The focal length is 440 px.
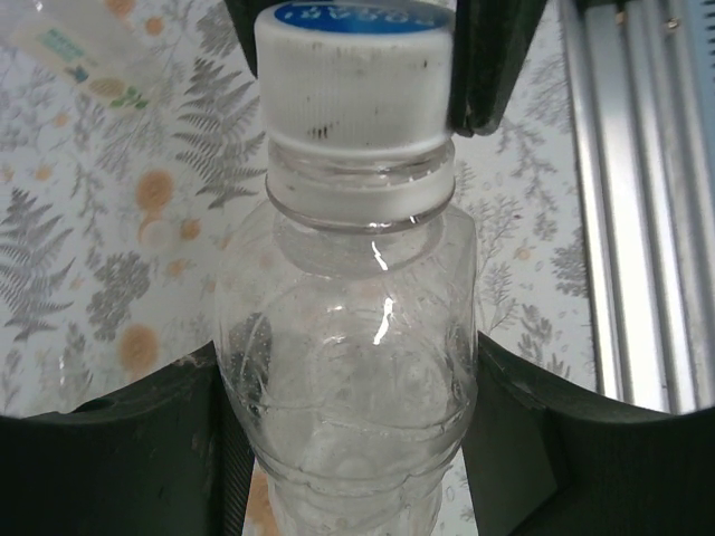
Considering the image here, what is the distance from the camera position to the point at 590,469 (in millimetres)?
60

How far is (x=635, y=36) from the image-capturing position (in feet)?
1.145

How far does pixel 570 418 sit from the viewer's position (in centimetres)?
6.5

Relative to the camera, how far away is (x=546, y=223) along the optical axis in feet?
1.118

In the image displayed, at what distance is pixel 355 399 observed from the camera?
7.8 cm

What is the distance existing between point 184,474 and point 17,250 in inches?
18.54

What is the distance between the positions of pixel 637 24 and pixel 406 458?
41.7 centimetres

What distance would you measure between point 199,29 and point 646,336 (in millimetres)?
479

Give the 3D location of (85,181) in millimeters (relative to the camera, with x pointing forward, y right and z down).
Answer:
(428, -265, -86)

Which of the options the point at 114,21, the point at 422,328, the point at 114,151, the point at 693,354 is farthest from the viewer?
the point at 114,151

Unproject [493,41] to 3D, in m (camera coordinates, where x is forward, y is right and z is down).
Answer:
(0.060, 0.019, -0.031)

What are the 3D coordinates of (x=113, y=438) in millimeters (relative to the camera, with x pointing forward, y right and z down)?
(57, -32, 22)

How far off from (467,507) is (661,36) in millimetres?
397

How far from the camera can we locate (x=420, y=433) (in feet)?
0.269

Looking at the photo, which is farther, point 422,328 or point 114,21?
point 114,21

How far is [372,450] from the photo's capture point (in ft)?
0.266

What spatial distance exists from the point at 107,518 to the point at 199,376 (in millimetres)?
30

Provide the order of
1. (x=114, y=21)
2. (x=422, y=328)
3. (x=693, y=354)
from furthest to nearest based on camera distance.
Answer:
(x=114, y=21) → (x=693, y=354) → (x=422, y=328)

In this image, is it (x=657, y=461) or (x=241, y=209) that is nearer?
(x=657, y=461)

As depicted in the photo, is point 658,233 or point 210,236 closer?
point 658,233

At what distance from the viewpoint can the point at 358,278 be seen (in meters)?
0.075

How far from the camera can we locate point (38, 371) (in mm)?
406

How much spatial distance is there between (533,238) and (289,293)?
302mm
